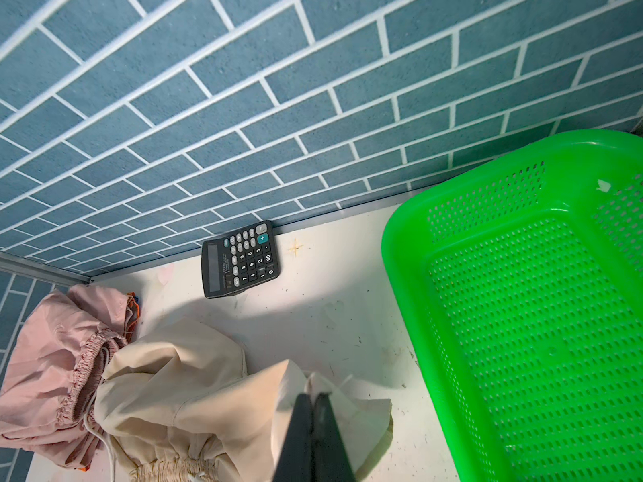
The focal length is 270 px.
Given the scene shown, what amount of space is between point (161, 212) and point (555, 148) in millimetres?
581

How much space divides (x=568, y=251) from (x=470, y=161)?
0.17 metres

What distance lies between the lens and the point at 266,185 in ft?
1.45

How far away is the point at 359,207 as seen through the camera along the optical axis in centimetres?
49.4

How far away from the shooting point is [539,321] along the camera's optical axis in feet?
1.09

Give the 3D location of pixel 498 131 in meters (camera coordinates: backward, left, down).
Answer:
(-0.376, -0.233, -0.136)

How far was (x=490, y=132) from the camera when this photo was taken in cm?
37.6

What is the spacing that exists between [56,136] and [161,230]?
238 mm

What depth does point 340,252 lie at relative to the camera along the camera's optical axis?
0.46 meters

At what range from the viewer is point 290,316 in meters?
0.45

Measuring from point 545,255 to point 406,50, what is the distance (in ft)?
0.94

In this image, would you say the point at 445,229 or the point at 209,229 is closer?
the point at 445,229

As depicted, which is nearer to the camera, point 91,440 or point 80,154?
point 80,154

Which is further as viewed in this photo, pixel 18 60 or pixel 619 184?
pixel 619 184

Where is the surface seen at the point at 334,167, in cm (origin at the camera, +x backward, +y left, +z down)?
(-41.5, -1.9, -10.3)

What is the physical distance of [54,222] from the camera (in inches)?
19.73

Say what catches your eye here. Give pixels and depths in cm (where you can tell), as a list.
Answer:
- pink shorts (46, 358): 50.9 cm
- green mesh basket (397, 271)
- black calculator (240, 260): 50.3 cm

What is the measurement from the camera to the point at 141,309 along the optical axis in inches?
23.20
